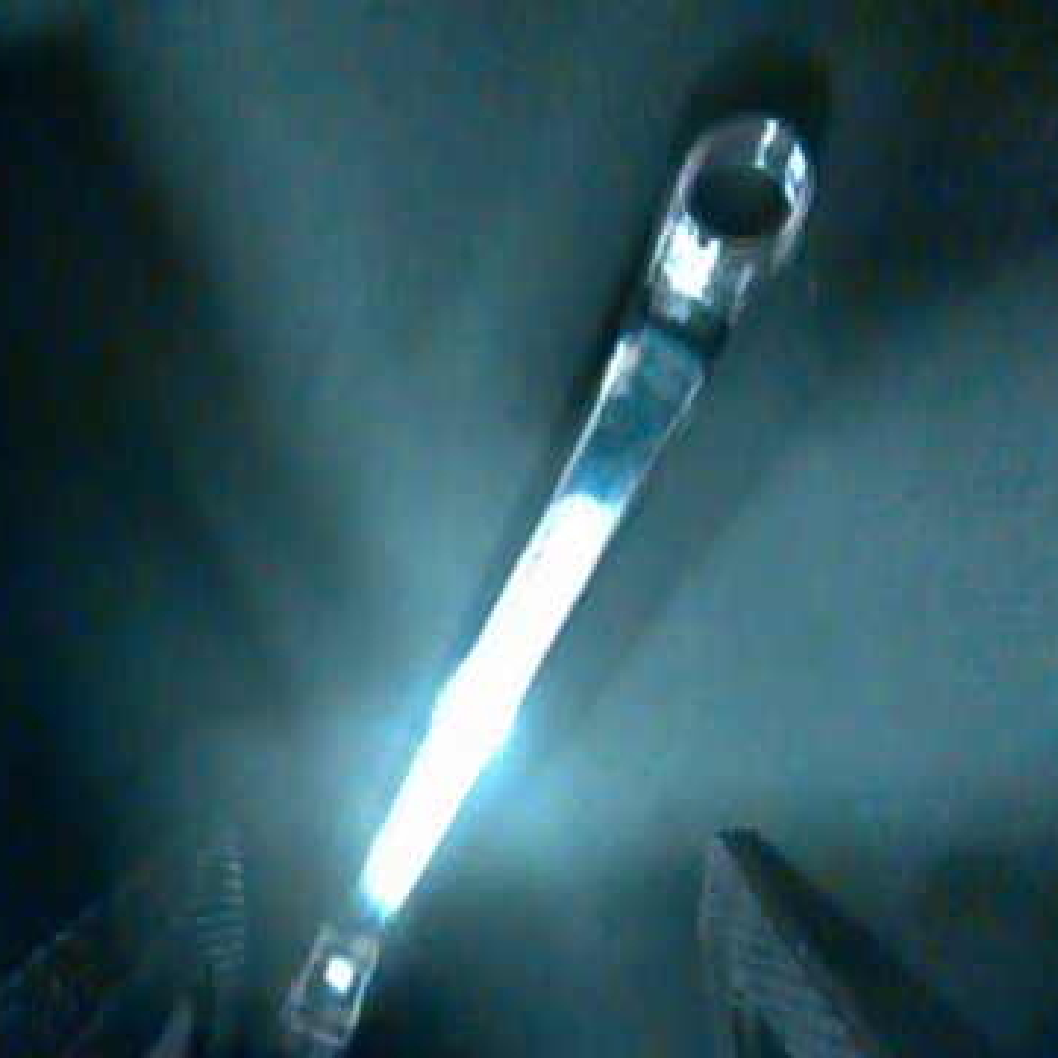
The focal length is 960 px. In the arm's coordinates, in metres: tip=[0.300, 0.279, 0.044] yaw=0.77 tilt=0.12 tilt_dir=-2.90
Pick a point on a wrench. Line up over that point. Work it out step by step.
Wrench: pixel (565, 530)
Spot straight below the gripper: (501, 671)
Error right in the image: about 0.008 m
Error up in the image: about 0.021 m
Image right, in the arm's axes = (cos(yaw), sin(yaw)) = (cos(0.77), sin(0.77)) = (0.718, 0.696)
Image up, in the arm's axes = (-sin(yaw), cos(yaw)) = (-0.696, 0.718)
Move = error right * image right + error up * image up = 0.008 * (0.718, 0.696) + 0.021 * (-0.696, 0.718) = (-0.009, 0.021) m
Goal = tip + move = (0.300, 0.279) + (-0.009, 0.021) = (0.291, 0.300) m
Length of the move = sqrt((-0.009)^2 + 0.021^2) = 0.023 m
Lined up already (within 0.02 m)? 0.023 >= 0.02, so no
